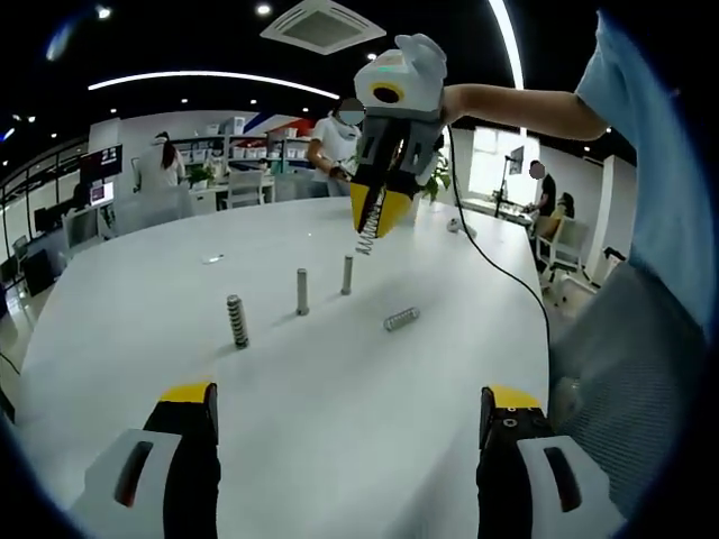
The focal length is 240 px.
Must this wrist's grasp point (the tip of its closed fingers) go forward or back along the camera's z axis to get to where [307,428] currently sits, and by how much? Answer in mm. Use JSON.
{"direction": "forward", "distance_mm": 36}

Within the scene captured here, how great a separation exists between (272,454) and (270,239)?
51.0 cm

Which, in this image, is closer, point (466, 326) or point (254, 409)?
point (254, 409)

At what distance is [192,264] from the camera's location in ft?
1.310

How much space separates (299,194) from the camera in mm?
2896

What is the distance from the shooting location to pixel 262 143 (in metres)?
4.882

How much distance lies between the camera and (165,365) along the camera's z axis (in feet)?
0.574

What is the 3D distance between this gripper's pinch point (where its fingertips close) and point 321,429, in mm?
72

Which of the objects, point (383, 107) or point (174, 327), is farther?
point (174, 327)

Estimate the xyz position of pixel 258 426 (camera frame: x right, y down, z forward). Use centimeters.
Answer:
(-7.3, 11.3, 14.6)

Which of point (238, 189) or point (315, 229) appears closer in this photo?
point (315, 229)

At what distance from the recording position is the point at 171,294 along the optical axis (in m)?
0.291

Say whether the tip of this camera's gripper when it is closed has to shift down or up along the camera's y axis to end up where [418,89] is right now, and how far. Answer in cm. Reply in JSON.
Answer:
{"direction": "up", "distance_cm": 21.0}

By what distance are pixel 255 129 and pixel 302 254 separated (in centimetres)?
610.1

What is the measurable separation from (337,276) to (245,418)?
0.280 metres

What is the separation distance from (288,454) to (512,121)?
42.6 cm

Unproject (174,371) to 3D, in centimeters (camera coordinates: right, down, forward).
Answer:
(-17.8, 9.2, 17.3)

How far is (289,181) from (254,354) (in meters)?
2.927

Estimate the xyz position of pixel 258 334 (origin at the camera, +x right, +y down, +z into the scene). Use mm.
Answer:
(-106, 62, 246)

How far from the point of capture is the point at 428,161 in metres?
0.188

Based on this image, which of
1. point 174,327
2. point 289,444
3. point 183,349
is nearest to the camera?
point 289,444

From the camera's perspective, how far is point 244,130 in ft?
15.001

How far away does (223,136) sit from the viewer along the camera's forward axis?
163.85 inches

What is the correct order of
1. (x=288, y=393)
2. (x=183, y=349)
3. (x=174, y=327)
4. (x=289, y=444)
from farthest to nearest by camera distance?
(x=174, y=327) → (x=183, y=349) → (x=288, y=393) → (x=289, y=444)

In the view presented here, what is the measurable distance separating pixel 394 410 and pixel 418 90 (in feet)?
0.864

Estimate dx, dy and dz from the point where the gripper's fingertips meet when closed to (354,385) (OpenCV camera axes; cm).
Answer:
(-0.3, 3.7, 8.1)

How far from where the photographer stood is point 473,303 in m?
0.345
